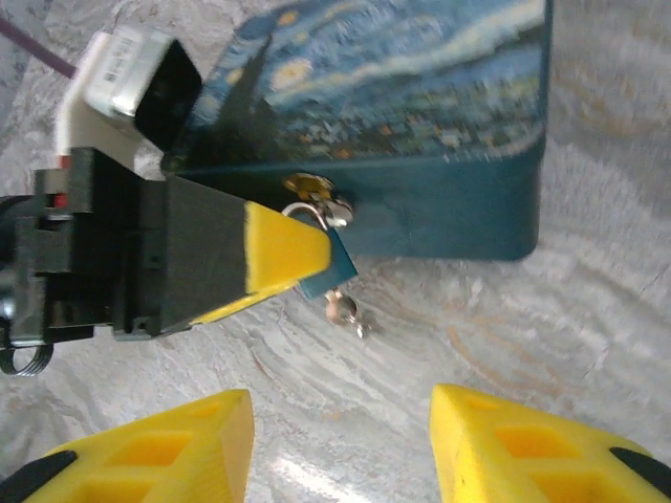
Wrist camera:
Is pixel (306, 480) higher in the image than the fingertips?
No.
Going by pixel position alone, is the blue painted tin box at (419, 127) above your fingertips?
Yes.
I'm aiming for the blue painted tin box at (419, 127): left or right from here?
Right.
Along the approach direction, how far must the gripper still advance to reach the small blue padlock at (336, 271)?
Approx. 0.083 m.
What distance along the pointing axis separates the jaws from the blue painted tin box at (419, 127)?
Approx. 0.081 m.
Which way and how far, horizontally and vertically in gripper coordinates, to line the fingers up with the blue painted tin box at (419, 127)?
0.029 m to the right, then 0.050 m up.
